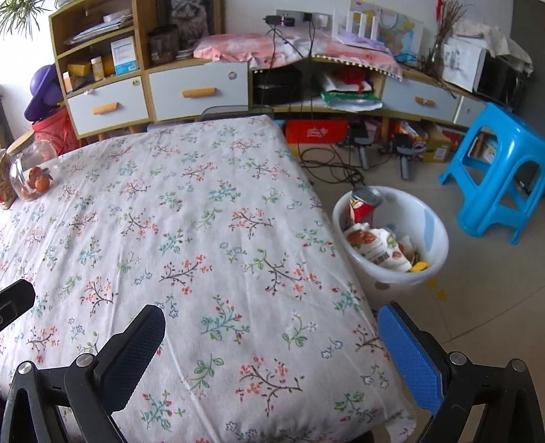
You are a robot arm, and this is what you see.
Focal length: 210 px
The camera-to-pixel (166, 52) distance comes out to 638 millimetres.
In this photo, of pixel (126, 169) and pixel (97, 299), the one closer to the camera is pixel (97, 299).
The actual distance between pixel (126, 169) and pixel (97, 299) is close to 282 millimetres.
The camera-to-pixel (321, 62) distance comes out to 781 millimetres.
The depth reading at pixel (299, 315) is 227 millimetres.
